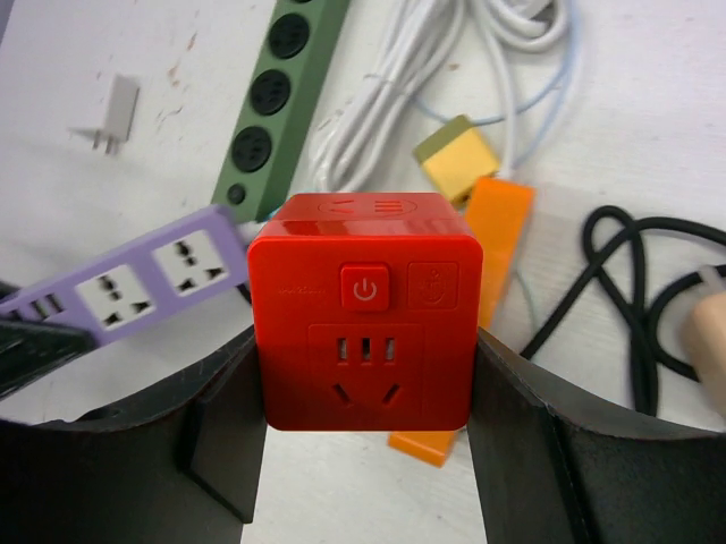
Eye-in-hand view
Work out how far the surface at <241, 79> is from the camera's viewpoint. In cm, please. Estimated at 38.0 centimetres.
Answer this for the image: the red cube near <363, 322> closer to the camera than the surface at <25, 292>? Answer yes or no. Yes
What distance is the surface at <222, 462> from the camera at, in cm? The depth is 9.5 centimetres.
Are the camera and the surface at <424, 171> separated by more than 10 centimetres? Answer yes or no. Yes
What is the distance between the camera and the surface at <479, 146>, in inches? Close to 10.6 inches.
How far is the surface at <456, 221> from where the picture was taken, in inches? The depth is 4.8 inches.
